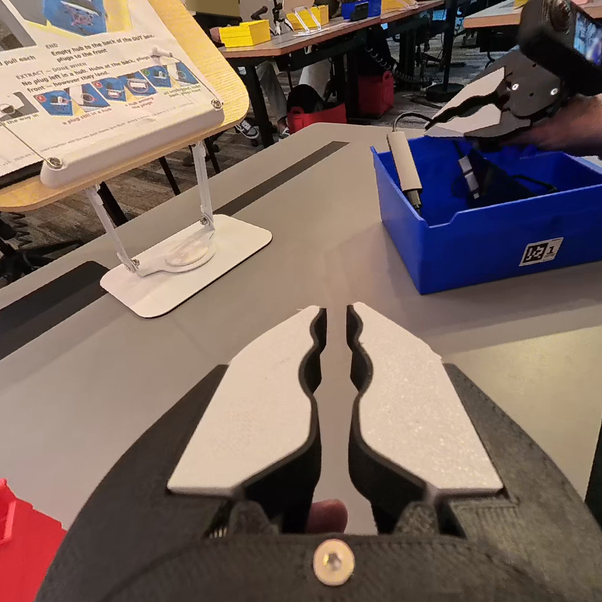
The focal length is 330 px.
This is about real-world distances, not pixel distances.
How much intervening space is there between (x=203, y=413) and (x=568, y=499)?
78mm

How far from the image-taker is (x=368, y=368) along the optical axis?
0.09 meters

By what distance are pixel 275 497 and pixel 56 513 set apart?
0.31m

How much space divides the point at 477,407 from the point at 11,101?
1.541 ft

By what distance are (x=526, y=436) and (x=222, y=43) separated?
3.38 meters

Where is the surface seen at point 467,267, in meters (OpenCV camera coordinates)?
(0.183, -0.034, 0.343)

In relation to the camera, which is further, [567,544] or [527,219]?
[527,219]

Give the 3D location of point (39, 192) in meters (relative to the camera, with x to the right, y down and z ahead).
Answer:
(-0.239, -0.096, 0.349)

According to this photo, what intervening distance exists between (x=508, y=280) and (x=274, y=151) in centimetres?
65.7

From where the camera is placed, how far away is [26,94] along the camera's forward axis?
0.37 meters

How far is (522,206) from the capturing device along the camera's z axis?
0.962 ft

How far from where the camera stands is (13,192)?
1.121 feet

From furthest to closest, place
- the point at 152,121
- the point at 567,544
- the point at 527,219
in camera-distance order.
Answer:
the point at 152,121
the point at 527,219
the point at 567,544

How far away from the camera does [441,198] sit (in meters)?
0.48

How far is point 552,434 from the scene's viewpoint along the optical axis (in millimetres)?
225

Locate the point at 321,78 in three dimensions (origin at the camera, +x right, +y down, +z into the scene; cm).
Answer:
(24.0, -209.4, 340.4)

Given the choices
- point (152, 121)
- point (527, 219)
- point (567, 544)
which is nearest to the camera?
point (567, 544)

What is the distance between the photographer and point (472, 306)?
13.48 inches

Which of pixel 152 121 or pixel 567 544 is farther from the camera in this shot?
pixel 152 121

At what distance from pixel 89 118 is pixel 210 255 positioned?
0.19m

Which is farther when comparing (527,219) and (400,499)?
(527,219)

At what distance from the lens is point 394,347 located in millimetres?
97

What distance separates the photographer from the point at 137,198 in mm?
2788
